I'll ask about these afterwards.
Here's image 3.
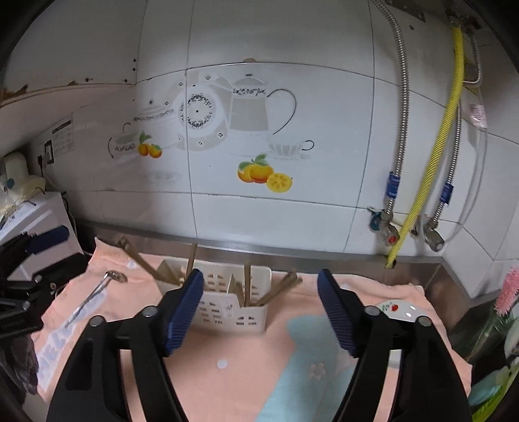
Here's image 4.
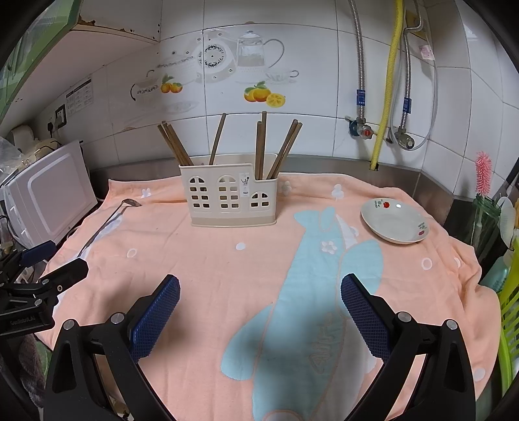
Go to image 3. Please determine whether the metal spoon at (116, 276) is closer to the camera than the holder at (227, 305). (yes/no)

No

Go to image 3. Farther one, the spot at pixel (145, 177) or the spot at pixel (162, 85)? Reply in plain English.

The spot at pixel (145, 177) is further away.

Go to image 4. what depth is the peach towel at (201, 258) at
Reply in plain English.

Close to 35.1 centimeters.

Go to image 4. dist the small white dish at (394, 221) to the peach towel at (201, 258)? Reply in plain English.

Around 45.6 centimeters.

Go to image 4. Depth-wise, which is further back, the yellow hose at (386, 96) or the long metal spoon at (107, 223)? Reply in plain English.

Farther: the long metal spoon

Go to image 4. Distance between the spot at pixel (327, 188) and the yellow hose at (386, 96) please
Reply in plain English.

The distance is about 30.0 centimeters.

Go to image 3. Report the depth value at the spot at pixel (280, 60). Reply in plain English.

The depth is 24.6 centimeters.

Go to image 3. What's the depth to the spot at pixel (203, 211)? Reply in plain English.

The depth is 40.6 centimeters.

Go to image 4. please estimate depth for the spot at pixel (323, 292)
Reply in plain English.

Its depth is about 28.7 centimeters.

